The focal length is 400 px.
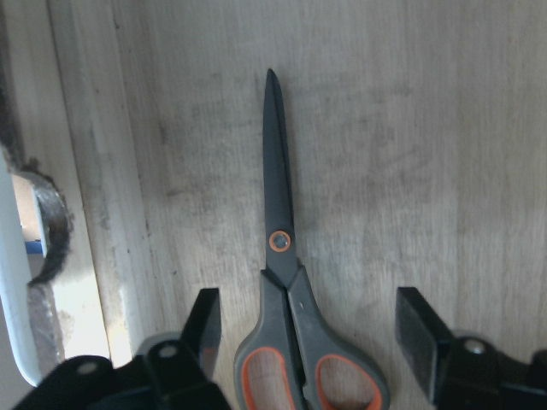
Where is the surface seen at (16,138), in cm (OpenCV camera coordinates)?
(-8.9, -2.2, 13.4)

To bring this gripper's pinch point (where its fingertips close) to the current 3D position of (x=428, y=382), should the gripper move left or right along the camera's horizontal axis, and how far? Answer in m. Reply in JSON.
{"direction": "right", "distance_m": 0.031}

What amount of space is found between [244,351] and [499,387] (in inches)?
5.47

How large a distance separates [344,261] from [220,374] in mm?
91

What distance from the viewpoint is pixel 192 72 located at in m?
0.190

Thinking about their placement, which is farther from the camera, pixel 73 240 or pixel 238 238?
pixel 238 238

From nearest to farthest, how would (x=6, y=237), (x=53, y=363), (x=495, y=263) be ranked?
(x=53, y=363)
(x=6, y=237)
(x=495, y=263)

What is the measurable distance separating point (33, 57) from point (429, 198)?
17.5cm

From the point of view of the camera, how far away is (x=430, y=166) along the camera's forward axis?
19.0 cm

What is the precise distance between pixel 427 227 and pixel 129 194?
0.144 metres

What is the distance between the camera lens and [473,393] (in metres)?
0.079

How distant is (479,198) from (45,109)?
19.0 cm

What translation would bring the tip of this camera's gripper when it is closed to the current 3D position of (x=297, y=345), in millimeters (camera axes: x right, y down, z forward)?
(-2, 34, 44)

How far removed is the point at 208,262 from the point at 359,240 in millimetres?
78

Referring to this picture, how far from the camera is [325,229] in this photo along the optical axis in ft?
0.652

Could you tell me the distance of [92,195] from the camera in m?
0.166

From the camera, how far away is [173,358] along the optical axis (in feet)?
0.332

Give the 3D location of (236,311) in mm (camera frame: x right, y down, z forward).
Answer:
(-23, 56, 209)

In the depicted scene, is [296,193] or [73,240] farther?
[296,193]

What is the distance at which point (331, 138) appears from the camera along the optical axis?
0.627 feet

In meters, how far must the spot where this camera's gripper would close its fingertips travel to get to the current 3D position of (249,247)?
0.054

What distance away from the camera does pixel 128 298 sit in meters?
0.178

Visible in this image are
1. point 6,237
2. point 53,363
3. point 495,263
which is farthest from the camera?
point 495,263

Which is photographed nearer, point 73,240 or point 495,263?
point 73,240

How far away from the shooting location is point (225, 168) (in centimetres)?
19.7

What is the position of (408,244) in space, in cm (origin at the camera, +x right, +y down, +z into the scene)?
(6.3, 2.0, 19.7)

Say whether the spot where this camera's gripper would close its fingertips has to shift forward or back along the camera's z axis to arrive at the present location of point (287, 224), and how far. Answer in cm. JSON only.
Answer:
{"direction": "forward", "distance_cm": 3.3}
